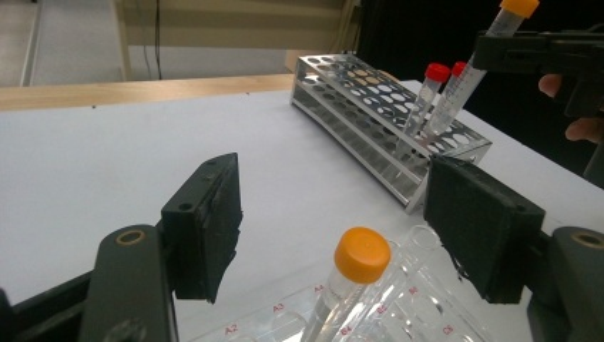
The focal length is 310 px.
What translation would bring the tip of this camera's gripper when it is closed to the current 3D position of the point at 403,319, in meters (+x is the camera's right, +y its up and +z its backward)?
(0.043, -0.075, -0.046)

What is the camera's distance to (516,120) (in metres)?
1.040

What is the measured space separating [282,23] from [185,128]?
1.460 meters

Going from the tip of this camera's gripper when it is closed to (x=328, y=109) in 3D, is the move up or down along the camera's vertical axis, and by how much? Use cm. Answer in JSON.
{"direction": "up", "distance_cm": 8.1}

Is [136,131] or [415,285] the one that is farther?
[136,131]

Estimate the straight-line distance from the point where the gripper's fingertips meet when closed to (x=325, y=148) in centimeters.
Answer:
28.5

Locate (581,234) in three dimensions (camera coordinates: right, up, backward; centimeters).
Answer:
(5.9, -1.3, -6.4)

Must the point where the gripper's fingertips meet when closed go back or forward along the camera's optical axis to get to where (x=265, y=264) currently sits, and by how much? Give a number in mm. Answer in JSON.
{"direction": "forward", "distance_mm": 136}

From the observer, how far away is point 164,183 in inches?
11.55

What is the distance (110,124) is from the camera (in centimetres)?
34.7

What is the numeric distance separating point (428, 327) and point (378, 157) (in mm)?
221

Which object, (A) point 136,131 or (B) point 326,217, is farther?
(A) point 136,131

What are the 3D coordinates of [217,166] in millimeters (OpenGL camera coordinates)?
(-25, 1, -91)

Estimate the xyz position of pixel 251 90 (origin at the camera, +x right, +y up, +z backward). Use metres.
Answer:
(-0.085, 0.136, -0.521)

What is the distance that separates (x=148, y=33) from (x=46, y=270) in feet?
4.737

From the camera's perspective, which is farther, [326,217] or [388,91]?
[388,91]

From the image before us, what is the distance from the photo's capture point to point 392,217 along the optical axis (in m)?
0.320

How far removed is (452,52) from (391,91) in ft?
3.386

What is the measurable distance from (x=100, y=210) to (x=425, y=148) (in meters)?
0.293

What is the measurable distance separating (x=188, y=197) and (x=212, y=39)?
64.35 inches

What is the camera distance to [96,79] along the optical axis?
1791 mm

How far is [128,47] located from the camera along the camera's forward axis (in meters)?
1.410

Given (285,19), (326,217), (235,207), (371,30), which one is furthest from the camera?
(285,19)

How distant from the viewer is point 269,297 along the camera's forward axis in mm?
227

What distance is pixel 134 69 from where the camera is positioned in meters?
1.475

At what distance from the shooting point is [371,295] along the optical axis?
16.3cm

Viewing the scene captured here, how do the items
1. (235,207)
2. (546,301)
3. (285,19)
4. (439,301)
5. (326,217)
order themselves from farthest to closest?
(285,19) → (326,217) → (439,301) → (235,207) → (546,301)
